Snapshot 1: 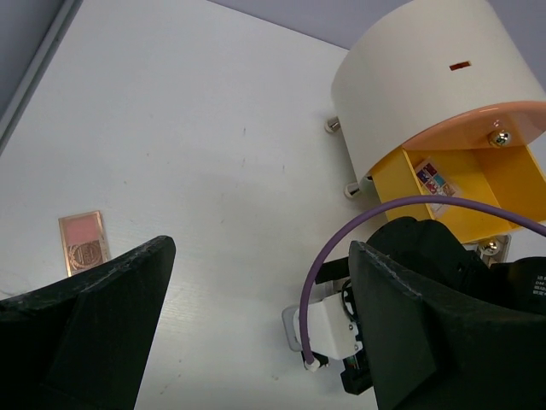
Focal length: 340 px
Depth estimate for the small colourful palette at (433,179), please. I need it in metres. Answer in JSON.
{"answer_m": 0.468}
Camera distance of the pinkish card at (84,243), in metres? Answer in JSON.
{"answer_m": 0.401}
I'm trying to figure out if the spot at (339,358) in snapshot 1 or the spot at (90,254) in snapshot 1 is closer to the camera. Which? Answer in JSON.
{"answer": "spot at (339,358) in snapshot 1"}
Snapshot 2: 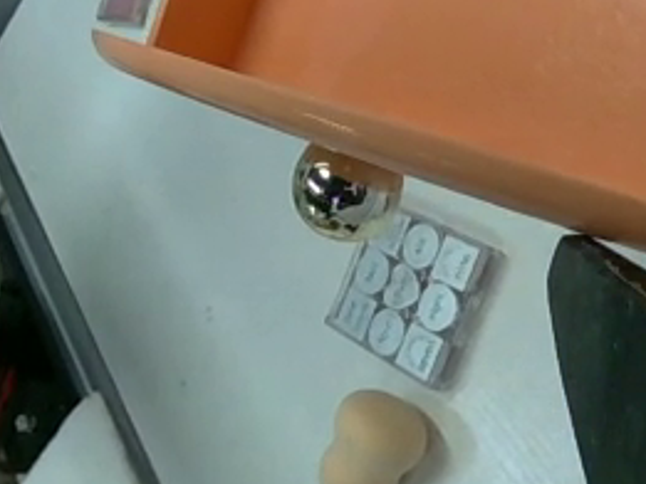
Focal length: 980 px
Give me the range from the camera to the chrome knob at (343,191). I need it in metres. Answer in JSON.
{"answer_m": 0.196}
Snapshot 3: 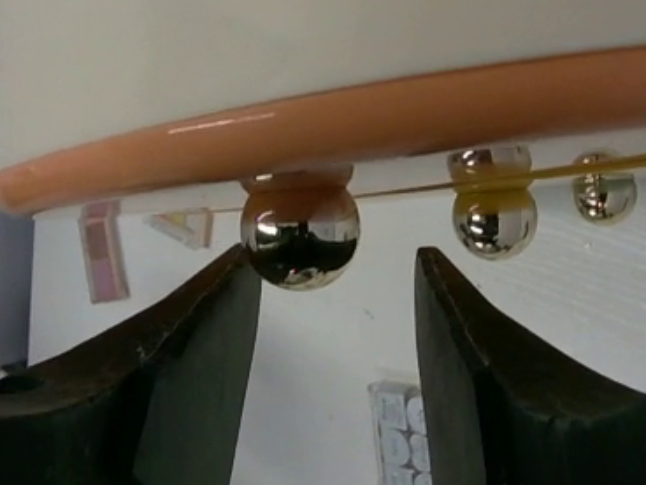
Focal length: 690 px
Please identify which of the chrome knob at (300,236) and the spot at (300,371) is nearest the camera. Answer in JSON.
{"answer": "chrome knob at (300,236)"}
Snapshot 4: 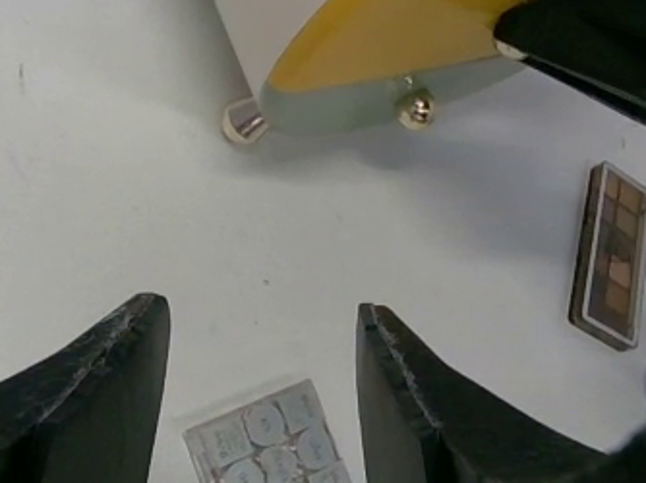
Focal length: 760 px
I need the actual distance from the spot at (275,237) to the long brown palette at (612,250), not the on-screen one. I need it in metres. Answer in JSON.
{"answer_m": 0.254}
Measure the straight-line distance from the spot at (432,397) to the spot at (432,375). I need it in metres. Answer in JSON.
{"answer_m": 0.009}
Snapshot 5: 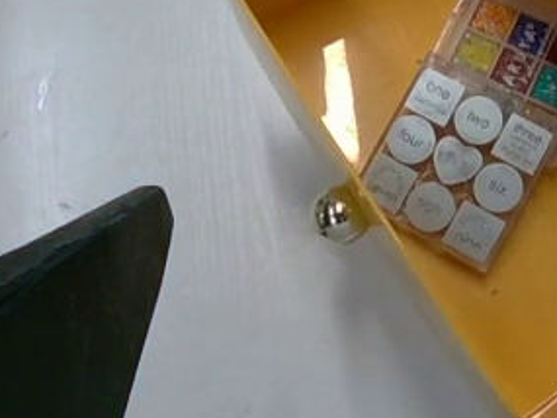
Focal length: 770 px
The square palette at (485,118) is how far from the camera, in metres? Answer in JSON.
{"answer_m": 0.304}
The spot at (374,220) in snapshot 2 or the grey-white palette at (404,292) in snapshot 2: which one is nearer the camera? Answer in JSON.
{"answer": "spot at (374,220) in snapshot 2"}
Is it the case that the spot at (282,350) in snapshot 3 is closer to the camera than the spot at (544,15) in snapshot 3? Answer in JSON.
{"answer": false}
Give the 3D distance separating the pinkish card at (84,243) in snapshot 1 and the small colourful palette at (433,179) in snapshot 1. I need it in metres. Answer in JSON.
{"answer_m": 0.466}
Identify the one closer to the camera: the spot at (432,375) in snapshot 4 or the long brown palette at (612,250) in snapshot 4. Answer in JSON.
{"answer": "spot at (432,375) in snapshot 4"}
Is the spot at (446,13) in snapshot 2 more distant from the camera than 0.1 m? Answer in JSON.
{"answer": true}
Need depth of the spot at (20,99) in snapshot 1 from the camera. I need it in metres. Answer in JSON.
{"answer_m": 0.456}
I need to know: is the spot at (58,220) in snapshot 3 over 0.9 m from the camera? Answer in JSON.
{"answer": false}
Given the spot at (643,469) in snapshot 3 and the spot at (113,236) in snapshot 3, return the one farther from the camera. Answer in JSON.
{"answer": "spot at (113,236) in snapshot 3"}
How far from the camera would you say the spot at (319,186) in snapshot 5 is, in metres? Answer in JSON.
{"answer_m": 0.435}
